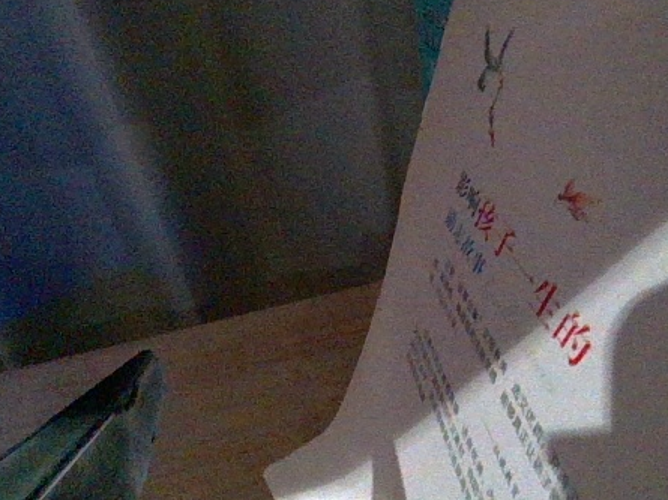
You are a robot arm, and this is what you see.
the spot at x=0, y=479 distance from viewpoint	7.0 cm
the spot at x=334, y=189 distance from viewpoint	42.6 cm
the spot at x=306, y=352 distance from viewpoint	31.1 cm
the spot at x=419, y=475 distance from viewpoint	15.3 cm
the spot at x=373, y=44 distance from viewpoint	37.5 cm
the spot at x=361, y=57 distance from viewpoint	38.0 cm
